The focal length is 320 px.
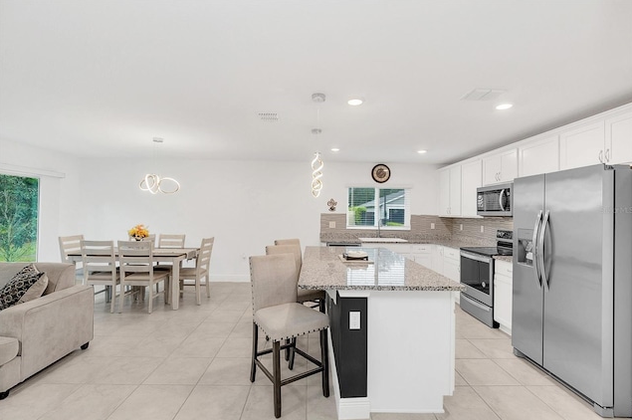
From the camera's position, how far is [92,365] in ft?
9.27

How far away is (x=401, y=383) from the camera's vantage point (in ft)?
7.10

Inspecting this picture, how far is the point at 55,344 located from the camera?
107 inches

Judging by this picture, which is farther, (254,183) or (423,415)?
(254,183)

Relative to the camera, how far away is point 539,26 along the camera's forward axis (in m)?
1.73

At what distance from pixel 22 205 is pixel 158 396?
5102 mm

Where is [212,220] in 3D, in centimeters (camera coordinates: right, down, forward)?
(-204, 21, 636)

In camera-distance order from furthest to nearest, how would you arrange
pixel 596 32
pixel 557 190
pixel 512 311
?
pixel 512 311 → pixel 557 190 → pixel 596 32

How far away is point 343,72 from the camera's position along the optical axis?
2304mm

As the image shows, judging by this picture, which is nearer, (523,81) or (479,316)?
(523,81)

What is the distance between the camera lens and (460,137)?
4.24m

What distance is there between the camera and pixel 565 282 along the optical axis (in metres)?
2.50

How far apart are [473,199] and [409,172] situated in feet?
5.33

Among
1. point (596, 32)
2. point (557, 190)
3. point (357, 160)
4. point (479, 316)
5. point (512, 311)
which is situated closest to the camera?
point (596, 32)

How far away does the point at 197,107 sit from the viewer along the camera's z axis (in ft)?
10.4

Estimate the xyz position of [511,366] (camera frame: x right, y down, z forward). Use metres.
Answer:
(1.74, 1.39, 2.87)

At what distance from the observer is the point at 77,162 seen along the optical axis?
6298 mm

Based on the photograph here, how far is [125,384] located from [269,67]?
2645 millimetres

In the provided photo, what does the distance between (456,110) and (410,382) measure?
247 cm

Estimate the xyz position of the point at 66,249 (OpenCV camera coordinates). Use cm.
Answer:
(-356, 56, 460)

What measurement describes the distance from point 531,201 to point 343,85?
198 centimetres

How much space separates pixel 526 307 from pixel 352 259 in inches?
63.7
